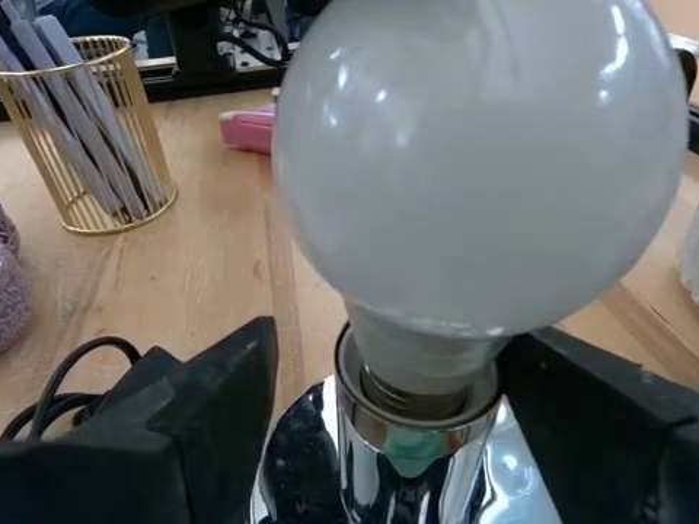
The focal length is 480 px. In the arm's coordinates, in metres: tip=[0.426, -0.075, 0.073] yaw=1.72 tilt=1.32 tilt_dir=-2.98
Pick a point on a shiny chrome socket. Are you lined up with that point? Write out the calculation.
Shiny chrome socket: at (427, 459)
Where the gripper would land if lowered straight down: (389, 519)
Error right in the image ≈ 0.007 m
Error up in the image ≈ -0.018 m (as if seen from straight overhead; perspective puts the point's pixel above the landing spot)
Image right, in the arm's axes = (cos(yaw), sin(yaw)) = (cos(1.72), sin(1.72)) = (-0.149, 0.989)
Image up, in the arm's axes = (-sin(yaw), cos(yaw)) = (-0.989, -0.149)
Move = error right × image right + error up × image up = 0.007 × (-0.149, 0.989) + (-0.018) × (-0.989, -0.149) = (0.017, 0.010) m
Target = tip + move = (0.426, -0.075) + (0.017, 0.010) = (0.443, -0.065) m
Length of the move = √(0.017² + 0.010²) = 0.01972 m
Lined up (within 0.02 m)? 0.01972 < 0.02, so yes
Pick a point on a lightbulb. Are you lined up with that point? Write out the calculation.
Lightbulb: at (478, 173)
Where the gripper would land if lowered straight down: (389, 519)
Error right in the image ≈ 0.008 m
Error up in the image ≈ -0.028 m (as if seen from straight overhead; perspective puts the point's pixel above the landing spot)
Image right, in the arm's axes = (cos(yaw), sin(yaw)) = (cos(1.72), sin(1.72)) = (-0.149, 0.989)
Image up, in the arm's axes = (-sin(yaw), cos(yaw)) = (-0.989, -0.149)
Move = error right × image right + error up × image up = 0.008 × (-0.149, 0.989) + (-0.028) × (-0.989, -0.149) = (0.027, 0.012) m
Target = tip + move = (0.426, -0.075) + (0.027, 0.012) = (0.453, -0.063) m
Length of the move = √(0.027² + 0.012²) = 0.030 m
Lined up (within 0.02 m)? 0.030 ≥ 0.02, so no
